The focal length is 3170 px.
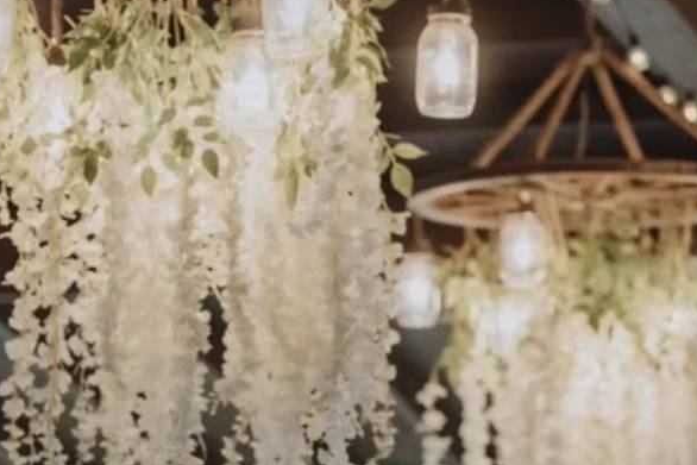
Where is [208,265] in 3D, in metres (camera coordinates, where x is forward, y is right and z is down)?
(5.51, -0.24, 0.06)

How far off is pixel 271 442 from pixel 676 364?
4126 mm

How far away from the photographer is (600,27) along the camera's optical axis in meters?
10.5

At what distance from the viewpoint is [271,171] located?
533 centimetres

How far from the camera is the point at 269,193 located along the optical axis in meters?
5.34

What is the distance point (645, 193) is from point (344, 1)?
3.44 metres

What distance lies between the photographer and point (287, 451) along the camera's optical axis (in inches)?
215

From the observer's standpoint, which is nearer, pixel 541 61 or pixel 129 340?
pixel 129 340

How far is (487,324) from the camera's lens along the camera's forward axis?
9.48 metres

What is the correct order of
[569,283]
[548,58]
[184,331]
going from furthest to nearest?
[548,58]
[569,283]
[184,331]

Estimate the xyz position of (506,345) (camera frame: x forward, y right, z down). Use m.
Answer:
(9.49, 0.47, 0.34)

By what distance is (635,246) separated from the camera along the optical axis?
9.26 metres

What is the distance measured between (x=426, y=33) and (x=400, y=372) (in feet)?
26.2

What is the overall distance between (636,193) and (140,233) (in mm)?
3621

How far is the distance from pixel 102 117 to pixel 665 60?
4.60 metres

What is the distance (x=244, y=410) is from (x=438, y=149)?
6195mm

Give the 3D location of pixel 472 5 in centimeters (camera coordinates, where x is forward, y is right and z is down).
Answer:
(1061, 42, -76)

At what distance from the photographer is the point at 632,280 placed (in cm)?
924

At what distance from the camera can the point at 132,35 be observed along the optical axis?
535 cm

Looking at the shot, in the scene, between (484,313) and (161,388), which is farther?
(484,313)

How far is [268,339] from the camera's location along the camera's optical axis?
541cm

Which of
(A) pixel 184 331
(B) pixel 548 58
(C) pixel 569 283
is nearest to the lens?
(A) pixel 184 331

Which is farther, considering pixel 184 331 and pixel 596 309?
pixel 596 309
